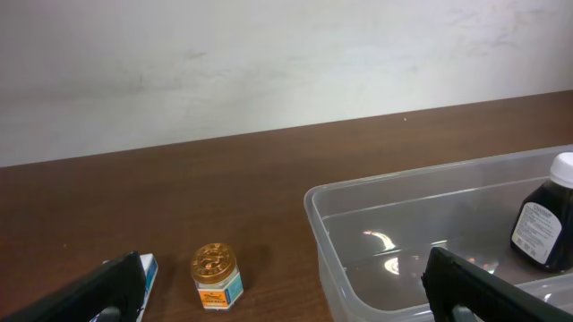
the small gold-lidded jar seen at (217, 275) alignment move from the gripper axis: 59 millimetres to the left, then 122 millimetres down
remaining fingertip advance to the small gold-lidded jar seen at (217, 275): 107 millimetres
